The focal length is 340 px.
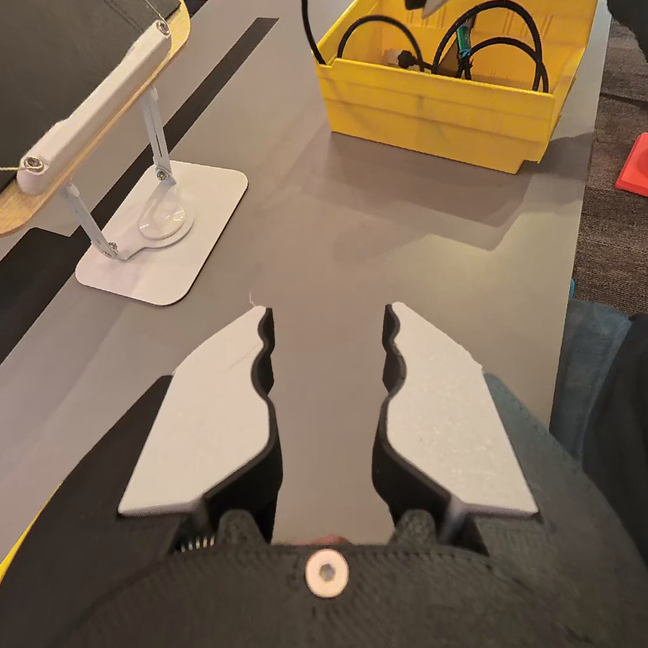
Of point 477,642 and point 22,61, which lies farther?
point 22,61

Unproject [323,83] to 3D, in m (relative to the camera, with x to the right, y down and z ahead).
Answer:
(0.000, -0.306, 0.451)

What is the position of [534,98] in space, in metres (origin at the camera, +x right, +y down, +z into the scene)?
(0.212, -0.224, 0.348)

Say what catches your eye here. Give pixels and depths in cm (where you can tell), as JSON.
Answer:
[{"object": "white stand", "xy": [160, 233], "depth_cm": 45.2}, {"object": "grey table", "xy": [319, 237], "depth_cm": 43.1}, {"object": "black cable", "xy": [305, 1]}, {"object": "bin", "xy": [429, 114], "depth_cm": 41.7}]

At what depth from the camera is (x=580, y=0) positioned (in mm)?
421

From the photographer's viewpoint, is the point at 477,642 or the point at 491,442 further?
the point at 491,442

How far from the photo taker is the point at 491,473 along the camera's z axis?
0.065 meters

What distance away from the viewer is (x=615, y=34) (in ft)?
5.536

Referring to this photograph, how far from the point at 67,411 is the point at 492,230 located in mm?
515

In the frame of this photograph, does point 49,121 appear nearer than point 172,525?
No

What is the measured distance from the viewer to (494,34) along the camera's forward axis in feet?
1.588

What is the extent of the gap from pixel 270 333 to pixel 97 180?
22.33 inches

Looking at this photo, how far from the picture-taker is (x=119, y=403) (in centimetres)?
36.3

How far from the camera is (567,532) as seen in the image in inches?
2.18

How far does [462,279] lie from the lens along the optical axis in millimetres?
378

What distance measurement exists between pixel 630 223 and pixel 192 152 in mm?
1451

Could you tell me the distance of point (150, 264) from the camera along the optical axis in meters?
0.441

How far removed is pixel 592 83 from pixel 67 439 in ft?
2.635
